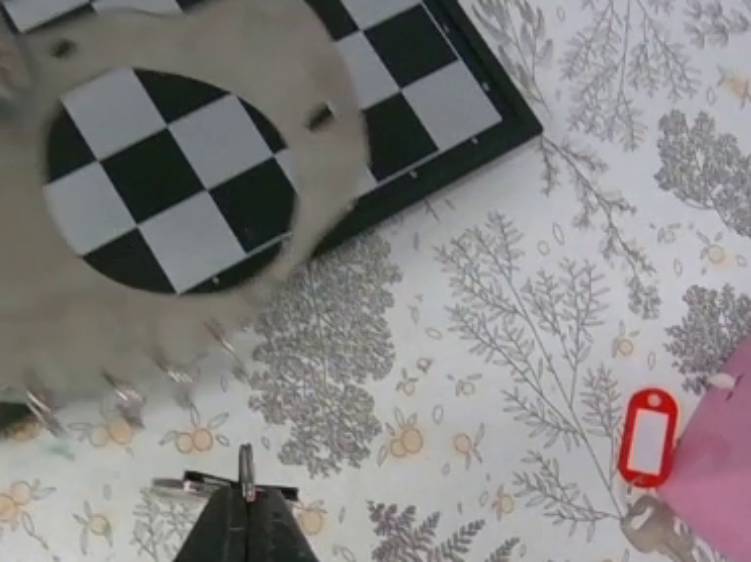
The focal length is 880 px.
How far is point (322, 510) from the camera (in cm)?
39.4
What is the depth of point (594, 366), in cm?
42.0
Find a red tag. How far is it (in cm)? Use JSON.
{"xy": [652, 411], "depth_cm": 41.5}
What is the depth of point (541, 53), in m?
0.449
